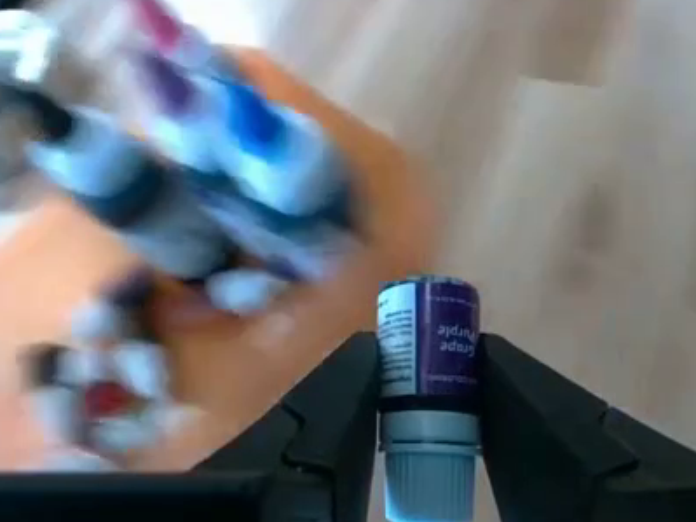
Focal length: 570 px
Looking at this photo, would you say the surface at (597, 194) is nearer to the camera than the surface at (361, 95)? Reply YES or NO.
YES
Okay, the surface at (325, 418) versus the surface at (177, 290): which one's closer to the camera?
the surface at (325, 418)
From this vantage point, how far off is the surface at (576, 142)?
26.3 centimetres
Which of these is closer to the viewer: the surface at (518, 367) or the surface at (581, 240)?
the surface at (518, 367)
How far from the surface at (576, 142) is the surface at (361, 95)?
12.2 centimetres
